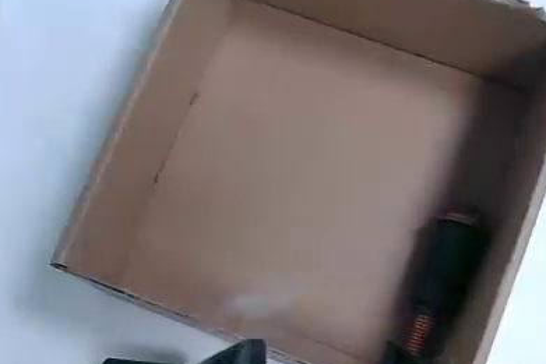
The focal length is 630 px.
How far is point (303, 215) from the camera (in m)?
0.269
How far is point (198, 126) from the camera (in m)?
0.280
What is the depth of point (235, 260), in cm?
26.7
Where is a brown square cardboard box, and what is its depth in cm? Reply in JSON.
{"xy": [333, 94], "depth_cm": 27.8}
